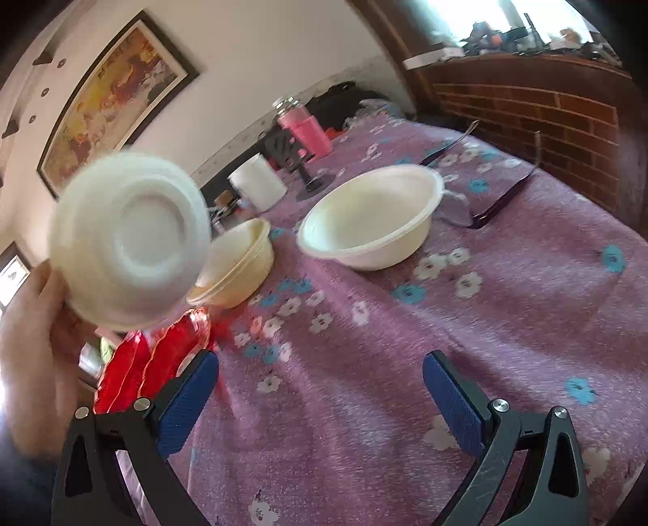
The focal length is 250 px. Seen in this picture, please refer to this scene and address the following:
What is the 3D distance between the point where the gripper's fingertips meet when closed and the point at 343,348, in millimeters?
39

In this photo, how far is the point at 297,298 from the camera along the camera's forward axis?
0.23m

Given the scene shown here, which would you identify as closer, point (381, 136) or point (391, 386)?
point (391, 386)

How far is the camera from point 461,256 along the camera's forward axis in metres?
0.16

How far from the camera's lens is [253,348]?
0.22m

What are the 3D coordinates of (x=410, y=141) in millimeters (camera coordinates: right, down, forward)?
(139, -212, 321)

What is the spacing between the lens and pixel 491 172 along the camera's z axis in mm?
180

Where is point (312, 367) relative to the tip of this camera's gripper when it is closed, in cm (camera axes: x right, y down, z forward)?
(-0.7, 2.5, 3.8)

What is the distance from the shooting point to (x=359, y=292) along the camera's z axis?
173mm

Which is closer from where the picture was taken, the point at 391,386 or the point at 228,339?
the point at 391,386

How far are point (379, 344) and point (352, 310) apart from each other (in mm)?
37

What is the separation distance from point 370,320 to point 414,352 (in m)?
0.04

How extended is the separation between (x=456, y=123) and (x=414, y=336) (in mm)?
1256

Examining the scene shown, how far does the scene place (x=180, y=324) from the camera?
0.856 feet

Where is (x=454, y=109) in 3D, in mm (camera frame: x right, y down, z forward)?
(639, -812, 851)

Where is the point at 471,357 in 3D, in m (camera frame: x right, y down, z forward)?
(0.073, 0.037, 0.100)

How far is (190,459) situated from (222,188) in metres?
1.67

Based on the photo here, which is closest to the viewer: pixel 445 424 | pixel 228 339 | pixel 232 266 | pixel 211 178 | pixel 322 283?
pixel 445 424

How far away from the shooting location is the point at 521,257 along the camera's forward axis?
0.413 ft

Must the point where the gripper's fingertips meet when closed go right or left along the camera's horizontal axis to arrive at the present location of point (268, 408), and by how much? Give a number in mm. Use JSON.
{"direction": "left", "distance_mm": 38}

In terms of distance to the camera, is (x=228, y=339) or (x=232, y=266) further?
(x=232, y=266)

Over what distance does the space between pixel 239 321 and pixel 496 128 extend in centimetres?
105.3

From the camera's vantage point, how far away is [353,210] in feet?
0.78

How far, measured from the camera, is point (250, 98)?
132.4 centimetres

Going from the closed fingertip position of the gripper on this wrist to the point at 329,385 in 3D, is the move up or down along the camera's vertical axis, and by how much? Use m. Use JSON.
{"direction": "down", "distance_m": 0.031}

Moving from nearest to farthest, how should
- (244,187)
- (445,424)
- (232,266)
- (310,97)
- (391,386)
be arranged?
(445,424)
(391,386)
(232,266)
(244,187)
(310,97)

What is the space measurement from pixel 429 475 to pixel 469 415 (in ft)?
0.16
